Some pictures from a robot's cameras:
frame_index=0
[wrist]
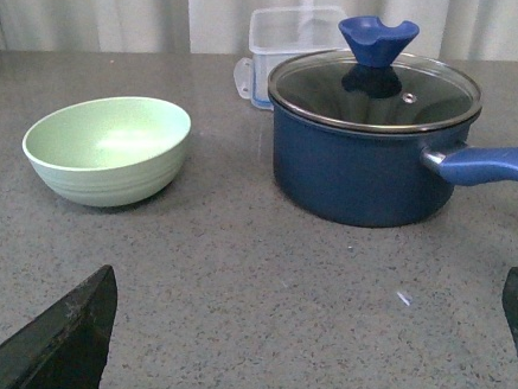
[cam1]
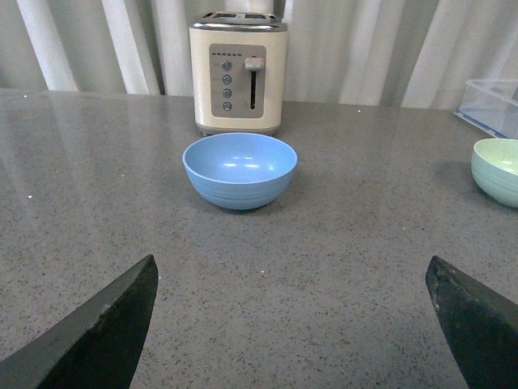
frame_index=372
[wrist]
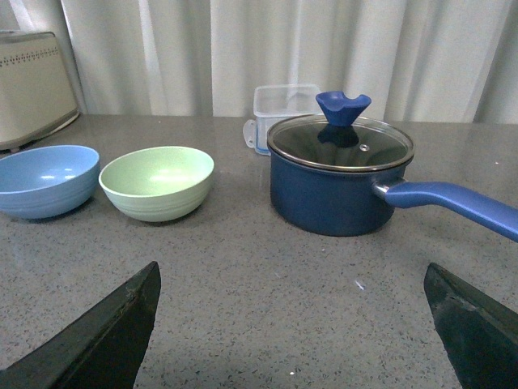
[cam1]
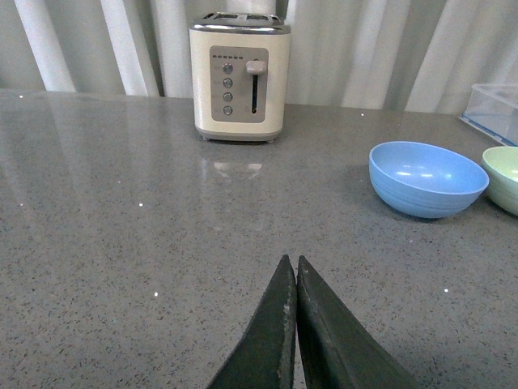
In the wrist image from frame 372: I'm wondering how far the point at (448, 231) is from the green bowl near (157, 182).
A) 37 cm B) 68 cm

A

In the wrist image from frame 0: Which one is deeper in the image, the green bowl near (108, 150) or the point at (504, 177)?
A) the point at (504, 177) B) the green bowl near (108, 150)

B

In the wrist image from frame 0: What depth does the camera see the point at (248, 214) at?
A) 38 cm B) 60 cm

A

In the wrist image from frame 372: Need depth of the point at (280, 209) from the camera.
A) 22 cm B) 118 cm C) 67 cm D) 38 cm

D

